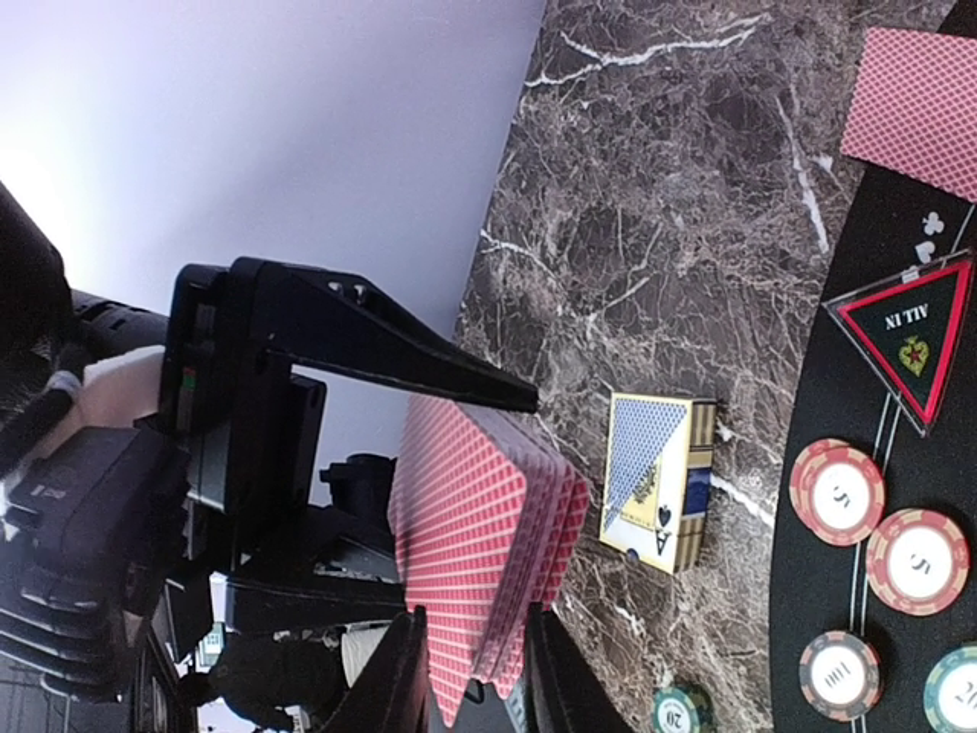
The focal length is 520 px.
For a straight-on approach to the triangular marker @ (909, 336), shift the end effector 6 in to the right and 1 in up.
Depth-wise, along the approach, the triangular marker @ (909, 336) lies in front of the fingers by 3 in.
